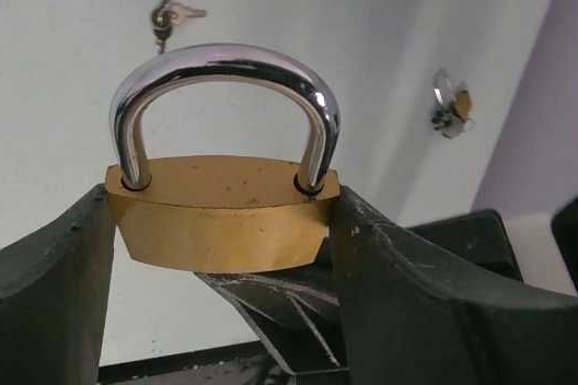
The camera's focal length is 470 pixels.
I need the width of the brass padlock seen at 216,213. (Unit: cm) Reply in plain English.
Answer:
Side to side, the width of the brass padlock seen at 216,213 is about 5.6 cm.
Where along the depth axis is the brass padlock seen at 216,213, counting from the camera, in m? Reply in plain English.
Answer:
Relative to the camera, the brass padlock seen at 216,213 sits at a depth of 0.123 m.
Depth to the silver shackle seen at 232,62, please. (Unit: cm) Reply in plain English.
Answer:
The range from the camera to the silver shackle seen at 232,62 is 10.1 cm.
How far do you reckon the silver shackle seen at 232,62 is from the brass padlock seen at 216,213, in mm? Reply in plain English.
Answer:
The vector from the silver shackle seen at 232,62 to the brass padlock seen at 216,213 has a length of 42 mm.
